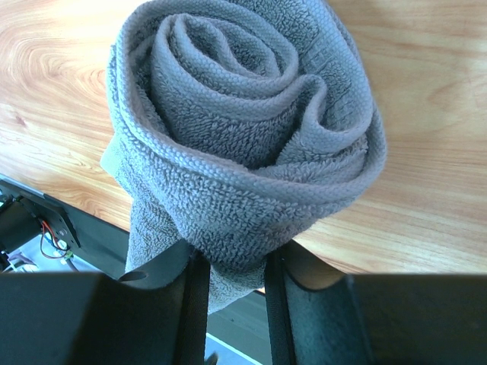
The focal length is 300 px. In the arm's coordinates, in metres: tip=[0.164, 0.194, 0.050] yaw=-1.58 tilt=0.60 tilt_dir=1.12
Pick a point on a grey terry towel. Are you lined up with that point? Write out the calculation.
Grey terry towel: at (249, 136)
Spot straight below the gripper: (272, 183)
Gap right in the image: about 0.013 m (as if seen from straight overhead; perspective puts the point's pixel left of the landing spot)
Gap up in the image: about 0.056 m
Image right, in the arm's axes = (cos(yaw), sin(yaw)) = (cos(-1.58), sin(-1.58)) = (-0.009, -1.000)
Image up, in the arm's axes = (-sin(yaw), cos(yaw)) = (1.000, -0.009)
Move = gap right * image right + gap up * image up = 0.013 * (-0.009, -1.000) + 0.056 * (1.000, -0.009) = (0.056, -0.014) m
Target = tip + move = (0.164, 0.194) + (0.056, -0.014) = (0.220, 0.180) m
Length of the move = sqrt(0.056^2 + (-0.014)^2) = 0.058 m
Lined up (within 0.02 m)? 0.058 >= 0.02, so no
